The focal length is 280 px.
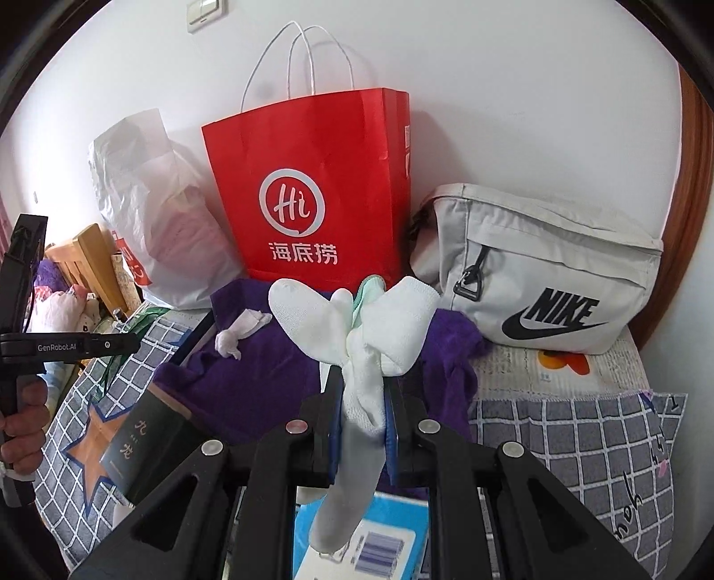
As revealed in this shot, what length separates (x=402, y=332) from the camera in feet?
0.372

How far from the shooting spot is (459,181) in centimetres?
33.8

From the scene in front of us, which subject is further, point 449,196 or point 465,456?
point 449,196

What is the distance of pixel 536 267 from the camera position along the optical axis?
0.803 feet

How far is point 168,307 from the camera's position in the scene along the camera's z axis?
0.402m

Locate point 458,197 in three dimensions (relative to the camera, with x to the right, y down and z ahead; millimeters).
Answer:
(99, -110, 259)

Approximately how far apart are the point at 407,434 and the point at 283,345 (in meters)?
0.284

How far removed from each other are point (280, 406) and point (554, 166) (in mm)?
465

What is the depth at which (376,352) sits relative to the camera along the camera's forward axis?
0.112m

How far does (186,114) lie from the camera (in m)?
0.332

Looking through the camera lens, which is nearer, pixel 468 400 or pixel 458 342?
pixel 468 400

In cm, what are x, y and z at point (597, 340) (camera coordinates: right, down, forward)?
(30.2, 4.7, 25.6)

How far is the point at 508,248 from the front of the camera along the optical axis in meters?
0.252

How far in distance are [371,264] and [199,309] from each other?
0.300 meters

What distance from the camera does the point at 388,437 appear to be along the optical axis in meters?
0.076

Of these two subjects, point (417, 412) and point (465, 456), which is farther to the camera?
point (417, 412)

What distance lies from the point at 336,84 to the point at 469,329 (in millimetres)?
358

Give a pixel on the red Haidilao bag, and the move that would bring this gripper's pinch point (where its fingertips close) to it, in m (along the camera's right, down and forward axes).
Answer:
(312, 196), offset (-0.055, -0.151, 0.147)
